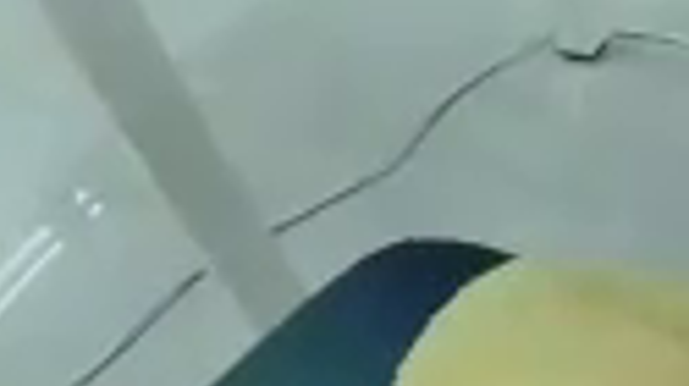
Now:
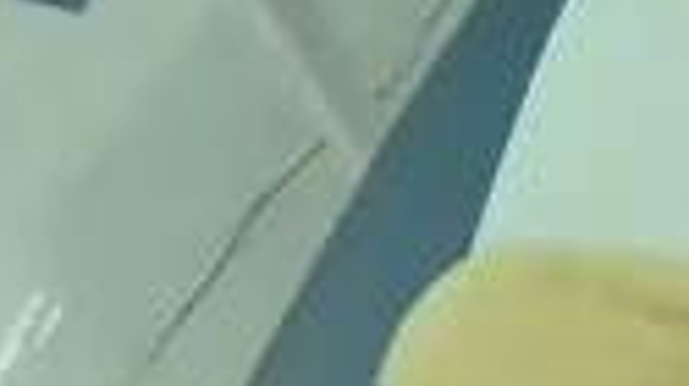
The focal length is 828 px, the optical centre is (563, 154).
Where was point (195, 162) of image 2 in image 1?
[152, 204]
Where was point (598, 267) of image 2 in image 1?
moved
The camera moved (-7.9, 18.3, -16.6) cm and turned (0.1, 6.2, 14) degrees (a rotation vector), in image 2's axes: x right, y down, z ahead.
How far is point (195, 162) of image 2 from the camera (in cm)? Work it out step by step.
Match in image 1: (152, 204)
Lens distortion: too large to triangulate
Depth by eye ≈ 105.9 cm
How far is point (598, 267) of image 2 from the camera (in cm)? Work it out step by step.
Match in image 1: it moved, so can't triangulate
Depth by eye ≈ 12.4 cm
